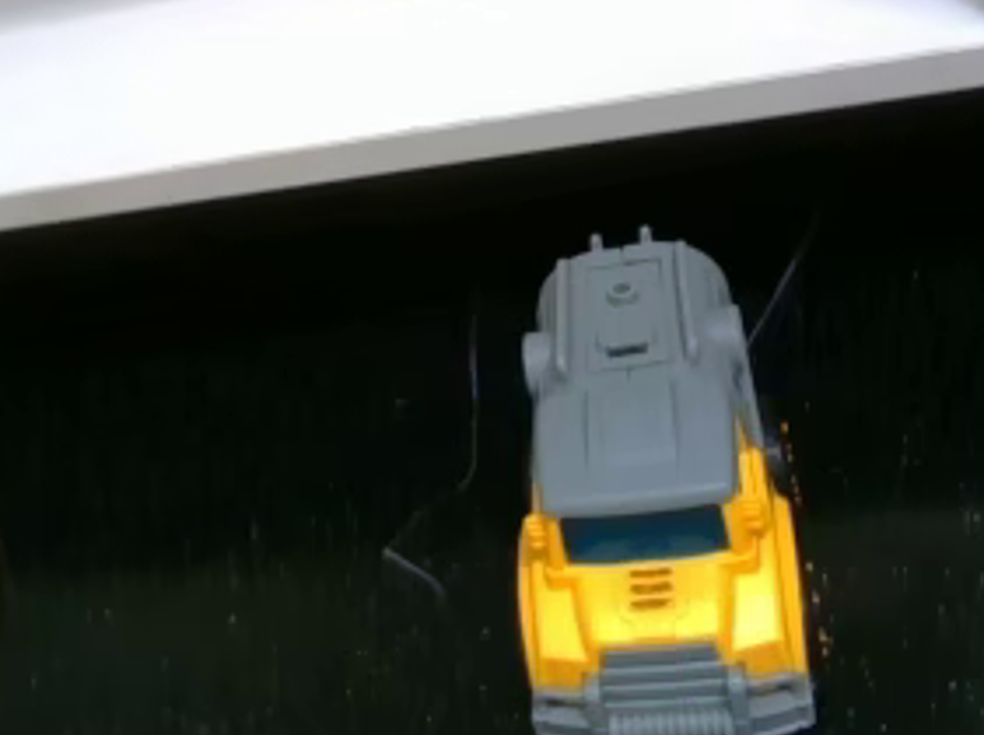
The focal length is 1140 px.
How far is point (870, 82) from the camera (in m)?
0.285
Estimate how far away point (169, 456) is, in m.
0.355
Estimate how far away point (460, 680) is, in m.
0.264
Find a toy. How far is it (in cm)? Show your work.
Pixel: (660, 582)
Opposite edges: (532, 505), (776, 478)
Apparent span = √((776 − 532)² + (505 − 478)²) = 245 px
Actual span ≈ 5.0 cm
Distance from the camera = focal length × actual span ÷ apparent span = 1140 × 5.0 ÷ 245 = 23.3 cm
